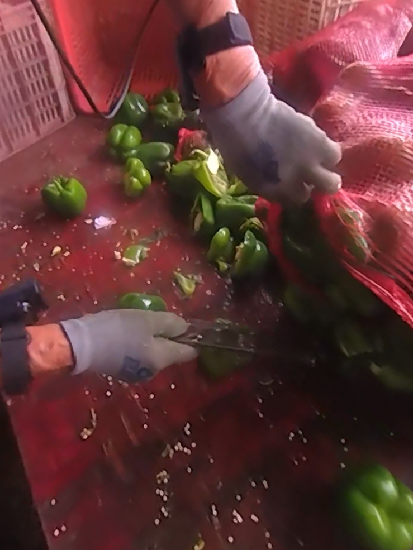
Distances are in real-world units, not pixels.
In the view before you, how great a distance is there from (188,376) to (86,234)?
340 mm

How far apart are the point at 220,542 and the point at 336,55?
2.346ft

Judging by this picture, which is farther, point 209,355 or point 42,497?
point 209,355

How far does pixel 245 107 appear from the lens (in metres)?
0.318

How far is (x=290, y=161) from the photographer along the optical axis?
33.3 cm

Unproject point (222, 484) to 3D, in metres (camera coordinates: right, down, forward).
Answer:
(0.017, 0.236, 0.460)

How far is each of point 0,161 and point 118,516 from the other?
76.6 cm

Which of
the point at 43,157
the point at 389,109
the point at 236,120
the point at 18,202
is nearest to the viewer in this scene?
the point at 236,120

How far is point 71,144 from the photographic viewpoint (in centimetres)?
91.6

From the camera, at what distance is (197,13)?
0.970ft

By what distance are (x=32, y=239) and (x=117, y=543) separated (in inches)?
19.72

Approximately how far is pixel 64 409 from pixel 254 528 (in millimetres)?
269

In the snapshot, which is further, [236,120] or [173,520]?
[173,520]

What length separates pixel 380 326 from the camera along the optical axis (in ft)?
1.529

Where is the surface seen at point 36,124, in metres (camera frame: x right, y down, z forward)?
(-0.403, -0.357, 0.908)

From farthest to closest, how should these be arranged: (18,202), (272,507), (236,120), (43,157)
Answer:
(43,157) > (18,202) > (272,507) > (236,120)

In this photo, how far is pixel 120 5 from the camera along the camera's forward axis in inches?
40.01

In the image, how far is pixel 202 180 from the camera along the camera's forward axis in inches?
27.20

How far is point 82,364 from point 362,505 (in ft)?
0.963

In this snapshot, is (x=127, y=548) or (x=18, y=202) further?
(x=18, y=202)

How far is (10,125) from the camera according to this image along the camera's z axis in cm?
86.5

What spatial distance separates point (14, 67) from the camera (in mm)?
815

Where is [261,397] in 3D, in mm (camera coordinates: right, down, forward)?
(71, 158, 521)
